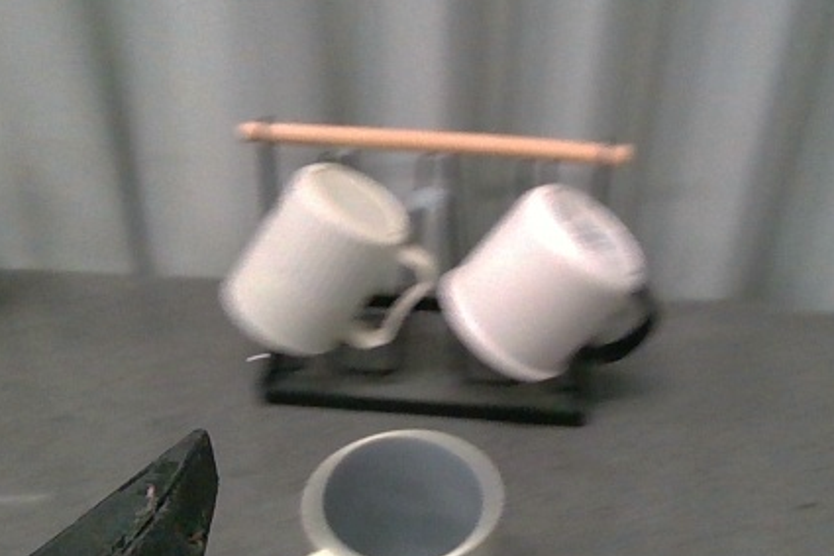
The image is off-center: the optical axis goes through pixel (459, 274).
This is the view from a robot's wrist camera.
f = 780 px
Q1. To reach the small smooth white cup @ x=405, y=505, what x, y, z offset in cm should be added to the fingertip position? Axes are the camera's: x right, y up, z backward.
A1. (-3.6, -9.6, -30.2)

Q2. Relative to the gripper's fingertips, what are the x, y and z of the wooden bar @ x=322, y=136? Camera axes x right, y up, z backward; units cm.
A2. (-9.8, 11.3, -41.2)

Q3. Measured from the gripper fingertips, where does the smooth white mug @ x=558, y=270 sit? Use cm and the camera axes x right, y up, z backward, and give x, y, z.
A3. (4.7, 2.5, -33.9)

